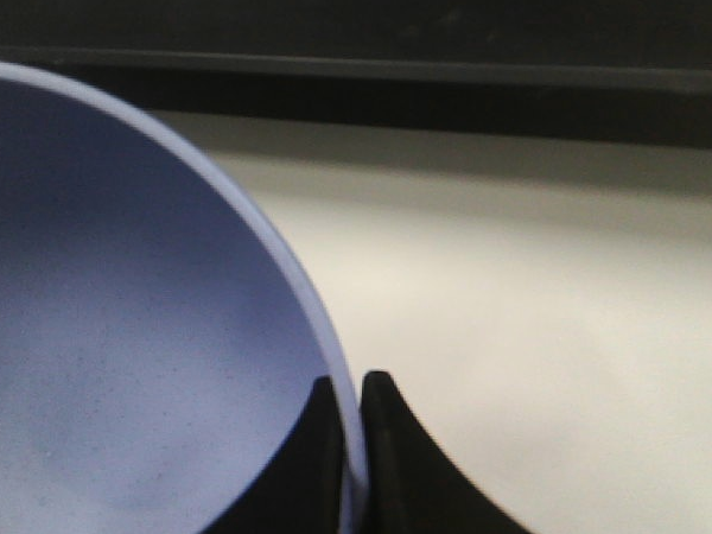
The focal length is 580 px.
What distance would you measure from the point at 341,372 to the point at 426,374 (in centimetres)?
24.8

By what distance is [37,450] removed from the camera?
0.518ft

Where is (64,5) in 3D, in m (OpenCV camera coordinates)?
(-0.151, -0.136, 0.303)

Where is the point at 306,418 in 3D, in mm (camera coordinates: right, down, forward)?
(-8, 24, 94)

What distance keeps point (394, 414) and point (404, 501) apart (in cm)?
2.3

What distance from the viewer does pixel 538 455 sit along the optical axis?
0.344 metres

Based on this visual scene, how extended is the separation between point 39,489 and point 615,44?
9.88 inches

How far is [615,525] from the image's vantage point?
34.1 cm

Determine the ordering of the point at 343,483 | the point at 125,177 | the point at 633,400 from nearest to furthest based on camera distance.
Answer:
1. the point at 343,483
2. the point at 125,177
3. the point at 633,400

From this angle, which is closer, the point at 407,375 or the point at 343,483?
the point at 343,483

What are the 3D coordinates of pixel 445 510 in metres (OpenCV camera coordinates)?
(0.011, 0.029, 0.070)

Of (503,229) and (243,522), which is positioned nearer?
(243,522)

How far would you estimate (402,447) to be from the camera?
0.278 ft

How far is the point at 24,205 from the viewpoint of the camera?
144mm

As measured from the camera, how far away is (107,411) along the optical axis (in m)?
0.158

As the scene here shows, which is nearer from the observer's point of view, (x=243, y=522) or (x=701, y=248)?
(x=243, y=522)

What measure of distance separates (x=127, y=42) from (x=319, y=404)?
0.854ft

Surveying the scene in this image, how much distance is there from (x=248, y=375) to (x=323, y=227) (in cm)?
20.7

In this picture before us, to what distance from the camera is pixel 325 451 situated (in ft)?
0.276

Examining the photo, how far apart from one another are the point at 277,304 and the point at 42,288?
0.215 feet

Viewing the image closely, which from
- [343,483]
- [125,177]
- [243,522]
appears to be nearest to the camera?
[243,522]

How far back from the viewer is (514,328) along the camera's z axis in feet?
1.085

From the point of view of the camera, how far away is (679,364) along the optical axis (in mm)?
312
